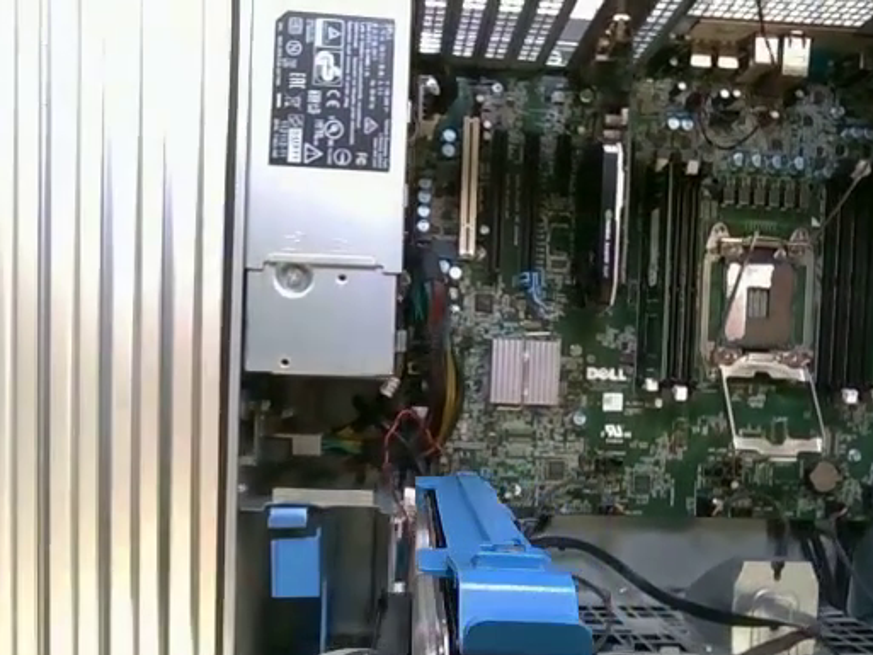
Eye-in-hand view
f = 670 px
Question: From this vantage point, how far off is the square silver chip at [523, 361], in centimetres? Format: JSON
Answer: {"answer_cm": 42.8}

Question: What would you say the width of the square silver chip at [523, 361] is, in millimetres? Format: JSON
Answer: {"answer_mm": 43}

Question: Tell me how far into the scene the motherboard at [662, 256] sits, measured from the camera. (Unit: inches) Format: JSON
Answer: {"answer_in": 17.1}

